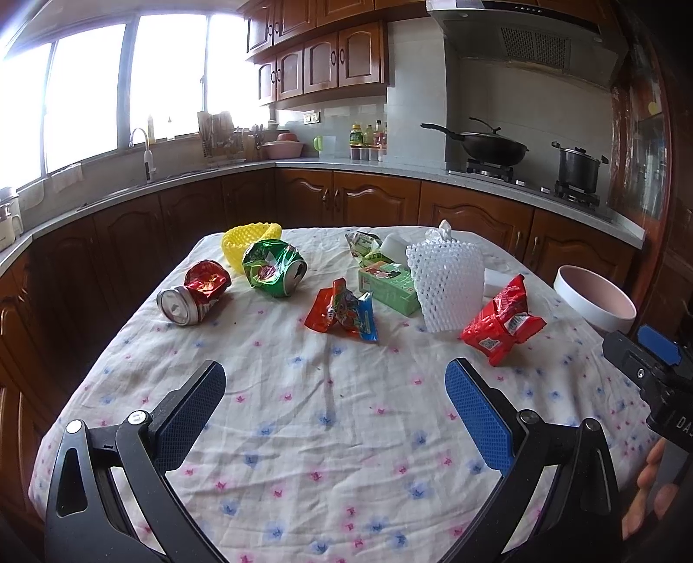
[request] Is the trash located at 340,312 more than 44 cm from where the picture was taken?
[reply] no
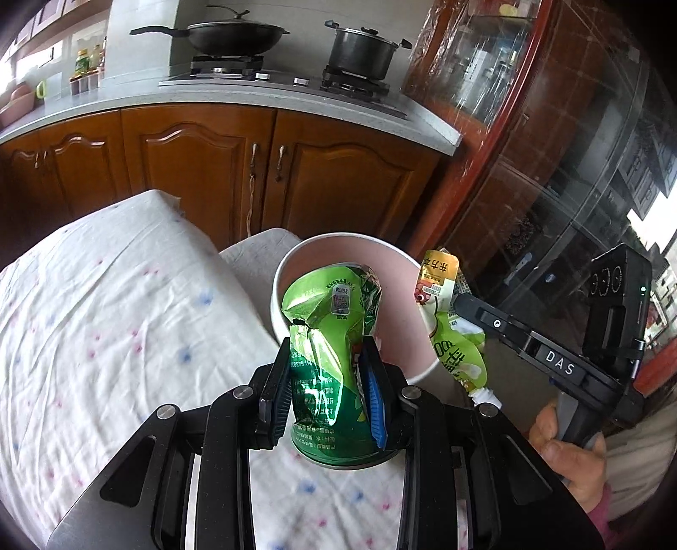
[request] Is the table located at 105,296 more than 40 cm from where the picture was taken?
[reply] no
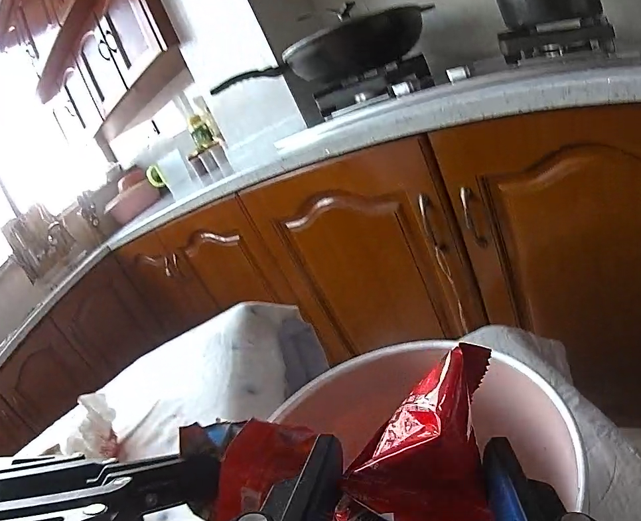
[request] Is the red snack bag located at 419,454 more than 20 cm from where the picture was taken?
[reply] no
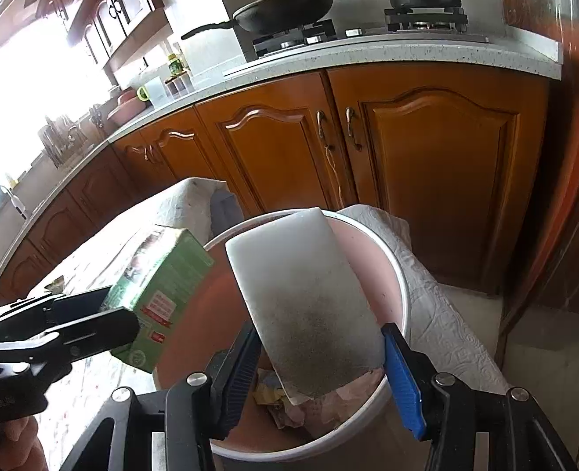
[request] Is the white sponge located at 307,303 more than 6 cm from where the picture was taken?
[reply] yes
